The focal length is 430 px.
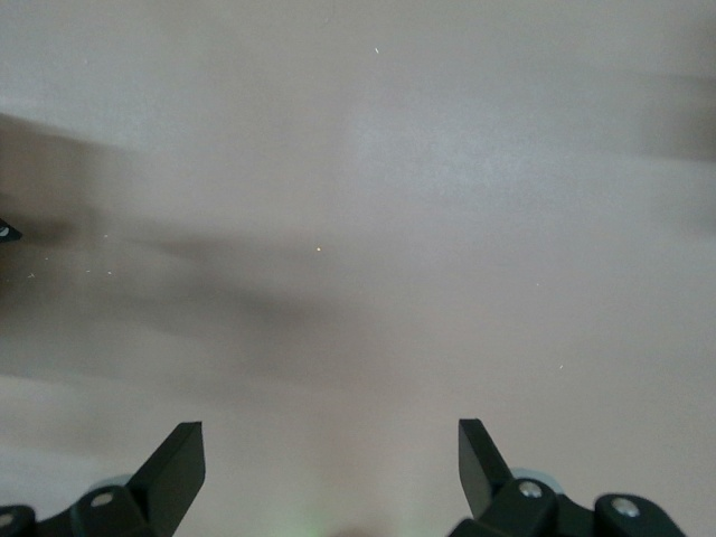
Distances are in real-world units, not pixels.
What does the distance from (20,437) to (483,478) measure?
856 millimetres

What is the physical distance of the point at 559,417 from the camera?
64.4cm

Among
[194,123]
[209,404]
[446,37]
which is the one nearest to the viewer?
[446,37]

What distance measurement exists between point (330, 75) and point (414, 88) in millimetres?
113

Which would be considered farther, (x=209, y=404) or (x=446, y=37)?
(x=209, y=404)

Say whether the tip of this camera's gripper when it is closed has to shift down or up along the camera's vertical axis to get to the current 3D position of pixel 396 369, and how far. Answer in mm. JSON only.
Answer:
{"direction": "down", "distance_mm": 88}

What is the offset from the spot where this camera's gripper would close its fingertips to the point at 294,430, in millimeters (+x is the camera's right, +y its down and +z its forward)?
(-92, 189, 508)

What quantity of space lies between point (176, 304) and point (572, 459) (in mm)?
644

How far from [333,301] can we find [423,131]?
0.875ft

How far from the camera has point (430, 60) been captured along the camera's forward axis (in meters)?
0.562

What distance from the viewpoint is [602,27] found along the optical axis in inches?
21.43

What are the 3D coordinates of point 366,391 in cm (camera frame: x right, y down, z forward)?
(0.8, 18.2, 65.3)

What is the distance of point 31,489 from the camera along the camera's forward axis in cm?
71.8

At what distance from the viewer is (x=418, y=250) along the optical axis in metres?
0.609

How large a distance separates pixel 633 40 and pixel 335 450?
0.704 meters

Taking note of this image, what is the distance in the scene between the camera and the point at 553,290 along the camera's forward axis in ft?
2.000

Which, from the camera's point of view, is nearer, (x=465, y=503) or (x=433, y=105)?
(x=433, y=105)

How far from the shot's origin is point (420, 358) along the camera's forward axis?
0.639 meters

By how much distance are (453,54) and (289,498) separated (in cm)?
70.4

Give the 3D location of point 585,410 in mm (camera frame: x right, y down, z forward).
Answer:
(335, 208, 640)

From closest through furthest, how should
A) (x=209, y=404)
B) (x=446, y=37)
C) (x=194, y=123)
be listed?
(x=446, y=37), (x=194, y=123), (x=209, y=404)

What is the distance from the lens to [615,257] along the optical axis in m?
0.596

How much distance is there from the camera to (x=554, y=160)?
0.577 m

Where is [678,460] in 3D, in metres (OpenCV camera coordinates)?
(0.479, 0.287, 0.647)

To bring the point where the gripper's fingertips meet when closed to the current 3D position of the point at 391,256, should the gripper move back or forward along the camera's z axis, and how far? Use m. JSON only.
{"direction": "forward", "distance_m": 0.449}

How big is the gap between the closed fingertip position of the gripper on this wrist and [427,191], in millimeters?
473
